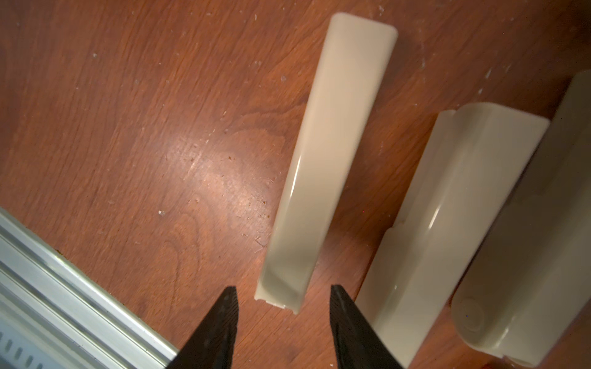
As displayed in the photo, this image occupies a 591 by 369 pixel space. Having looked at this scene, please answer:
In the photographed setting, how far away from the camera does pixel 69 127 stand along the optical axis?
0.143 metres

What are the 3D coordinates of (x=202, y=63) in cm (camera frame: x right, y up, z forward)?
(-5.2, 6.7, 12.5)

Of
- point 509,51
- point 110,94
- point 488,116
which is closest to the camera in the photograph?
point 488,116

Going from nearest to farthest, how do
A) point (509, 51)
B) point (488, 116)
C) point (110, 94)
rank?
point (488, 116) → point (509, 51) → point (110, 94)

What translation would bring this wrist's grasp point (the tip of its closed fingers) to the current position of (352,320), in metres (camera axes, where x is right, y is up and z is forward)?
(0.022, 0.004, -0.020)

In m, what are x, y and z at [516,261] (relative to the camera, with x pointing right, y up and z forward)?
(0.111, -0.036, 0.101)

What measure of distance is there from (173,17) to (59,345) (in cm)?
26.8

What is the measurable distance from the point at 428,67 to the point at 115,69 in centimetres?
18.7

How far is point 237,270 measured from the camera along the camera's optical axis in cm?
15.0

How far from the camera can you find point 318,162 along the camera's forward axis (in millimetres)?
94

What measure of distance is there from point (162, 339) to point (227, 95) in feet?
0.619

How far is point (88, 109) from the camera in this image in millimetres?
139

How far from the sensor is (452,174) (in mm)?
86

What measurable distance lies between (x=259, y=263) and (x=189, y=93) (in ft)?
0.375

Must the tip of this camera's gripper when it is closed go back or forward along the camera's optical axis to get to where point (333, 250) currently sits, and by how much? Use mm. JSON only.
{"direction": "forward", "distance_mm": 44}

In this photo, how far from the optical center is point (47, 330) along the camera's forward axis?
179 millimetres

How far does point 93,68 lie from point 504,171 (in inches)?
8.94

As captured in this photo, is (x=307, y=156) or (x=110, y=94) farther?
(x=110, y=94)

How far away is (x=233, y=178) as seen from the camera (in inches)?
5.38

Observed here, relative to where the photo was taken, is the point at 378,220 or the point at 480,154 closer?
the point at 480,154

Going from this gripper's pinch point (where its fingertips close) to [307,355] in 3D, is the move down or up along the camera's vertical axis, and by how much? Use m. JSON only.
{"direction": "down", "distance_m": 0.072}

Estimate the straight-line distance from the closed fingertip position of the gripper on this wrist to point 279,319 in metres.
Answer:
0.074

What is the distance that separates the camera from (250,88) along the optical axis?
12.4cm

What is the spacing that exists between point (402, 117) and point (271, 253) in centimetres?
10.1

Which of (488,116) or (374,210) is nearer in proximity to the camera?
(488,116)

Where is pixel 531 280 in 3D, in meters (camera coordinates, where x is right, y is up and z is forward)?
(0.111, -0.042, 0.095)

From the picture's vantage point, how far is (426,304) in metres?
0.099
